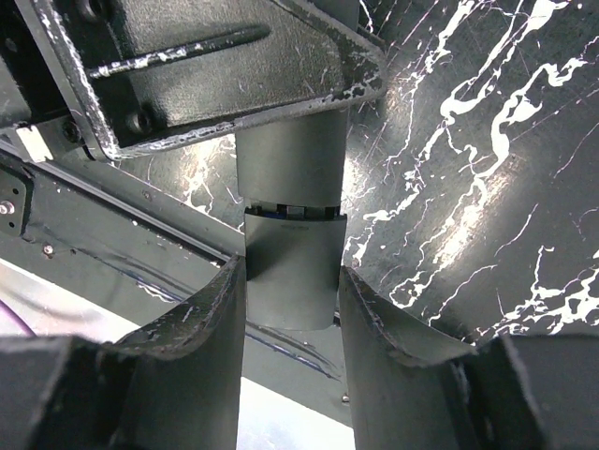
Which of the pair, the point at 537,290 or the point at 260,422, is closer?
the point at 537,290

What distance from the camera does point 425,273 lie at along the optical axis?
33.1cm

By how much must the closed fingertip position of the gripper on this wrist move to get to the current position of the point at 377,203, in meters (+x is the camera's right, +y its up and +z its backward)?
(0.065, 0.041, -0.162)

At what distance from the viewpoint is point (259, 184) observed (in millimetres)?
129

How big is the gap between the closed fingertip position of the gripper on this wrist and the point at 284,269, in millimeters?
12

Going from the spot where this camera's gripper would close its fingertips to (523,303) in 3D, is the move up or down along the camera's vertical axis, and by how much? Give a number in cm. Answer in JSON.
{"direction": "down", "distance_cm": 4.8}

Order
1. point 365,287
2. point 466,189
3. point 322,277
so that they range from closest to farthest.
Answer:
point 365,287 → point 322,277 → point 466,189

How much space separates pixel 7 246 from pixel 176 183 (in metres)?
0.214

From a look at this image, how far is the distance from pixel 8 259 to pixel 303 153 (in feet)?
1.389

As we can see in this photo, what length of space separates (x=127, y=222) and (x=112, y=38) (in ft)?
0.929

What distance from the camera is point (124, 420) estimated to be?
43 mm

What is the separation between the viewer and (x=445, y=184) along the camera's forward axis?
0.972 feet

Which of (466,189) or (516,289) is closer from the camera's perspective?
(466,189)

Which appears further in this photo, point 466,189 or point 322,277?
point 466,189

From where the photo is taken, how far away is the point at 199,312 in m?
0.096

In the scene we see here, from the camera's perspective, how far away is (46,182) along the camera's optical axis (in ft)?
1.150

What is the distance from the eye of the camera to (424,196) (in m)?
0.303

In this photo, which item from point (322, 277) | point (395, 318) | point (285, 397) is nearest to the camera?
point (395, 318)

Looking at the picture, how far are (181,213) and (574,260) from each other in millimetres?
349

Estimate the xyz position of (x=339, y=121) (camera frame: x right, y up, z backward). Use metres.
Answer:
(0.012, 0.035, -0.120)

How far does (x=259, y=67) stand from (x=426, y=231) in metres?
0.247

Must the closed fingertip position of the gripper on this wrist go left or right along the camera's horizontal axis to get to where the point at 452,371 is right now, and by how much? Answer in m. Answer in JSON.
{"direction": "right", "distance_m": 0.020}

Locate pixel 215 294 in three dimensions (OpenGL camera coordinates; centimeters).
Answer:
(-2.6, -2.0, -10.9)

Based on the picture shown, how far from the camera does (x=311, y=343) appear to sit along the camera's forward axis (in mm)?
381

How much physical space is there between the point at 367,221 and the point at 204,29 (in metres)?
0.240

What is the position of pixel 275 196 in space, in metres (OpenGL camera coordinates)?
(-0.010, 0.011, -0.128)

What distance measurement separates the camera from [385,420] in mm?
66
